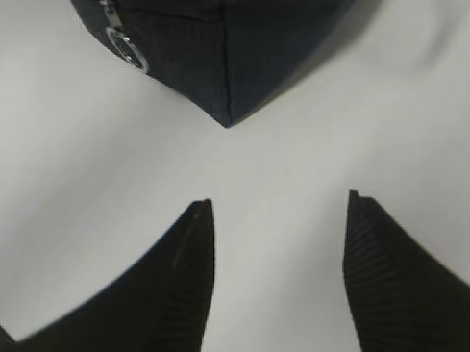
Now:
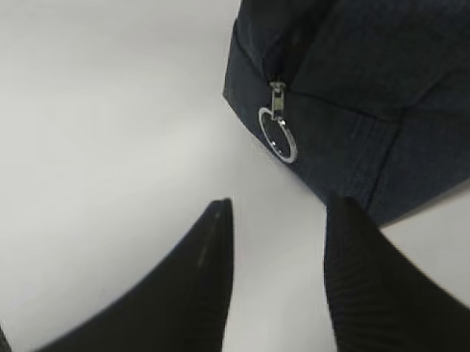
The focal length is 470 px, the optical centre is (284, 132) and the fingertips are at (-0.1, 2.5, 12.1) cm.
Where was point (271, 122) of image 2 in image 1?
[118, 40]
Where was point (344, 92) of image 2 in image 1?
[163, 3]
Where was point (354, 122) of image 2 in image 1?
[185, 27]
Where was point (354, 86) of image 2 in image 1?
out of view
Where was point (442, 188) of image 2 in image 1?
[288, 69]
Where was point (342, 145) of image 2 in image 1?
[185, 49]
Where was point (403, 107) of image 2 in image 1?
[214, 6]
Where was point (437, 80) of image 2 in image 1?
out of view
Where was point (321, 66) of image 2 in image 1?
out of view
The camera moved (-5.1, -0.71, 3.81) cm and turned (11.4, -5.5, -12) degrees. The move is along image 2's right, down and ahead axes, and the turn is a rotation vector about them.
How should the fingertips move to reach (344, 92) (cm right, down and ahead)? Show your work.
Same point in image 1: (163, 3)
Lens distortion: small
With the camera's turn undone = (163, 3) rotated by (-11.4, 5.5, 12) degrees = (232, 84)
Disparity in x = 232 − 344 = -112 px
Pixels from centre = 232 − 284 = -52 px
Depth = (focal length × move right − pixels from centre × move ahead) / disparity = (470 × (-5.1) − (-52) × 3.81) / (-112) = (-2397 − (-198.12)) / (-112) = -2198.88 / (-112) = 19.6 cm
Right of the camera = (x − centre x) × depth / focal length = (344 − 284) × 19.6 / 470 = 2.5 cm
Down from the camera = (y − centre y) × depth / focal length = (92 − 132) × 19.6 / 470 = -1.7 cm
From the fingertips = (right, down, depth) − fingertips = (2.5, -1.7, 19.6) − (-0.1, 2.5, 12.1) = (2.6, -4.2, 7.5) cm
Between the fingers? no
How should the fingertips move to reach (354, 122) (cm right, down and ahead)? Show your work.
Same point in image 1: (185, 27)
Lens distortion: small
With the camera's turn undone = (185, 27) rotated by (-11.4, 5.5, 12) degrees = (247, 110)
Disparity in x = 247 − 354 = -107 px
Pixels from centre = 247 − 284 = -37 px
Depth = (focal length × move right − pixels from centre × move ahead) / disparity = (470 × (-5.1) − (-37) × 3.81) / (-107) = (-2397 − (-140.97)) / (-107) = -2256.03 / (-107) = 21.1 cm
Right of the camera = (x − centre x) × depth / focal length = (354 − 284) × 21.1 / 470 = 3.1 cm
Down from the camera = (y − centre y) × depth / focal length = (122 − 132) × 21.1 / 470 = -0.4 cm
From the fingertips = (right, down, depth) − fingertips = (3.1, -0.4, 21.1) − (-0.1, 2.5, 12.1) = (3.2, -2.9, 9.0) cm
Between the fingers? no
